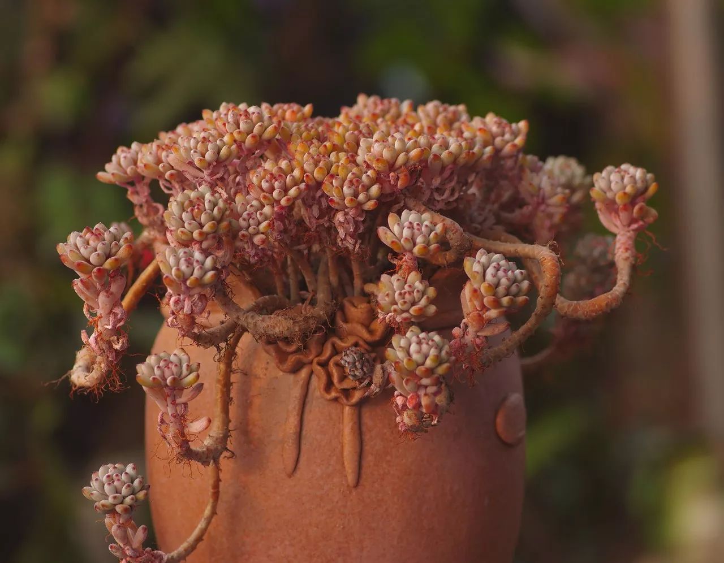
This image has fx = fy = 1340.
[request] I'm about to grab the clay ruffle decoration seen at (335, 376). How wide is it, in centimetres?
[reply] 3.9 centimetres
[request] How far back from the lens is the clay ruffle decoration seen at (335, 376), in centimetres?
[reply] 40.8 centimetres
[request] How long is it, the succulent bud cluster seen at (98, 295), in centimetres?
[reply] 4.7 centimetres
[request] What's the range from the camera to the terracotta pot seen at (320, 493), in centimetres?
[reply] 40.9 centimetres
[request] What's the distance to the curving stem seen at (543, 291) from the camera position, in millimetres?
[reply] 398 millimetres
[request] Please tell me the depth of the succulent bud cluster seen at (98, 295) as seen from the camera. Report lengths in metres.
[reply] 0.388 metres
